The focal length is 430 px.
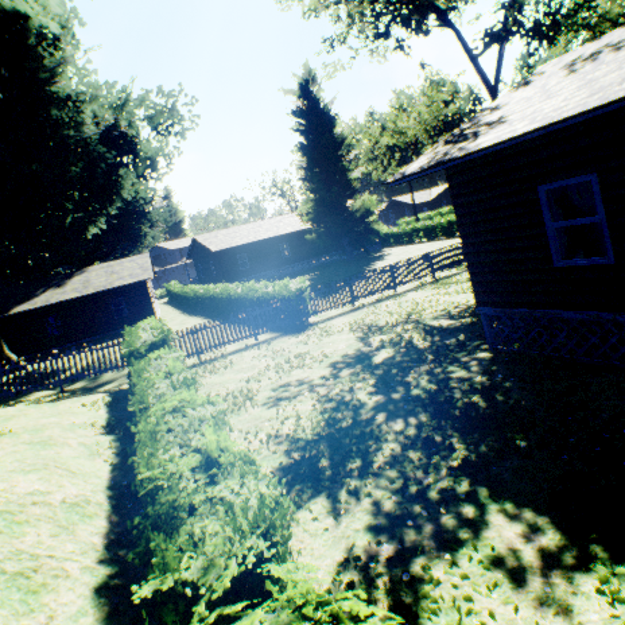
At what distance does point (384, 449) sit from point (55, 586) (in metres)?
4.99

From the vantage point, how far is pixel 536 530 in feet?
17.3

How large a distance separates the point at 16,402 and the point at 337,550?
14662 millimetres

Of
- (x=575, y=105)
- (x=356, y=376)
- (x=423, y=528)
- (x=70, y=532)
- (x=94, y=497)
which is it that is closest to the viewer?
(x=423, y=528)

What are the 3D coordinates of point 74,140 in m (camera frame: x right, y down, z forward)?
(-12.19, -8.80, 20.14)

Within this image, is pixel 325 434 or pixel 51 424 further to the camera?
pixel 51 424

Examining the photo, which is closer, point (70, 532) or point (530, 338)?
point (70, 532)

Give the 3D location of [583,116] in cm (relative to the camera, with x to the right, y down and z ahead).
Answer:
(385, -284, 642)

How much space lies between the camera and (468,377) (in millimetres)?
9658

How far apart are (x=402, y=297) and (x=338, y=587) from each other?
1570 cm

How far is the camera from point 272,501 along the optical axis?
340 cm

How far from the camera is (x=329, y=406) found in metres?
9.78

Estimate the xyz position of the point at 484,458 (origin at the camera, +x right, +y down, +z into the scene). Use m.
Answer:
(2.40, 2.04, 6.70)

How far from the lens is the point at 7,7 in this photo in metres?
16.6

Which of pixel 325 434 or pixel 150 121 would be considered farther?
pixel 150 121

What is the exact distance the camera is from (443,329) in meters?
13.4

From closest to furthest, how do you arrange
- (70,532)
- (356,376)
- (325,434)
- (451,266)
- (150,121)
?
1. (70,532)
2. (325,434)
3. (356,376)
4. (451,266)
5. (150,121)

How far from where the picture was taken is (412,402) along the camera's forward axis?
8999 millimetres

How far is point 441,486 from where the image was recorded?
6182 millimetres

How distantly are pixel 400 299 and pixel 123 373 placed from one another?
12360 millimetres

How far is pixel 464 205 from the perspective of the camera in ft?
33.3

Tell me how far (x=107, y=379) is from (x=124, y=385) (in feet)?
7.87

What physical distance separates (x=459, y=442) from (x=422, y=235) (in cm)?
4138
